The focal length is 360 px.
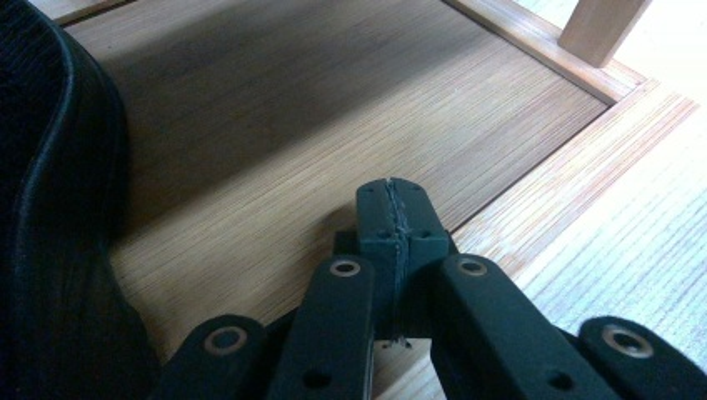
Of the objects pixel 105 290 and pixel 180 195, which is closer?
pixel 105 290

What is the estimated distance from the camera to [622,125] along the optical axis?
0.14 meters

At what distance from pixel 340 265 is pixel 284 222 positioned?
51 millimetres

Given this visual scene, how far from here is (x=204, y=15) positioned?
174 millimetres

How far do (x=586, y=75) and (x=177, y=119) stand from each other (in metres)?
0.16

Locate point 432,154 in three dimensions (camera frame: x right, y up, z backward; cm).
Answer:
(2.9, 1.7, -13.2)

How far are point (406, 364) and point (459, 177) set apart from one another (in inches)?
2.65

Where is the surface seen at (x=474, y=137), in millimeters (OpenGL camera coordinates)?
(45, 23, -135)

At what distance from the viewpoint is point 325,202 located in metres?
0.12

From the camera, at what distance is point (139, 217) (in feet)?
0.36

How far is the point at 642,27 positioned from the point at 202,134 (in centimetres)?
20.2

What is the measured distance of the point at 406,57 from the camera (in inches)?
6.19

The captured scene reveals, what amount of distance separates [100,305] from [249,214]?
48 millimetres

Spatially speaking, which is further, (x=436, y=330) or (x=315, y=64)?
(x=315, y=64)

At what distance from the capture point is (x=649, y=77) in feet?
0.49

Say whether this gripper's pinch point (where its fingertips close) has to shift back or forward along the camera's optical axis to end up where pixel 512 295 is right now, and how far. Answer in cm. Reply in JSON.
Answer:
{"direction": "back", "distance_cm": 5.0}

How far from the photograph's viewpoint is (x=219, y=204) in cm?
12.3

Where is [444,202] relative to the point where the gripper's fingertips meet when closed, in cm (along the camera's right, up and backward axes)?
(2.1, 0.7, -0.8)

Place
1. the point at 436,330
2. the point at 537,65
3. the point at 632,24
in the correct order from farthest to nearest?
1. the point at 537,65
2. the point at 632,24
3. the point at 436,330

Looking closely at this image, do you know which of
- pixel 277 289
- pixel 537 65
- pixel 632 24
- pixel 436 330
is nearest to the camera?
pixel 436 330

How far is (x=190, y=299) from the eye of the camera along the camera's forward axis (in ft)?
0.35

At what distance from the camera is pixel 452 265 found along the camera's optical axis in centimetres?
7.2

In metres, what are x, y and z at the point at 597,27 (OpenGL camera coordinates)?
(0.092, 0.065, -0.136)

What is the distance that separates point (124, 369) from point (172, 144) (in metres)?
0.08

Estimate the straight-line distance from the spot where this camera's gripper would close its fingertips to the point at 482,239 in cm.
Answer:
3.2

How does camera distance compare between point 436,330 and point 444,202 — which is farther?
point 444,202

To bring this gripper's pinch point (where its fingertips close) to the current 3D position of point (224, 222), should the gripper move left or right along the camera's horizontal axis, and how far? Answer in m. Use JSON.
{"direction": "left", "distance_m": 0.052}
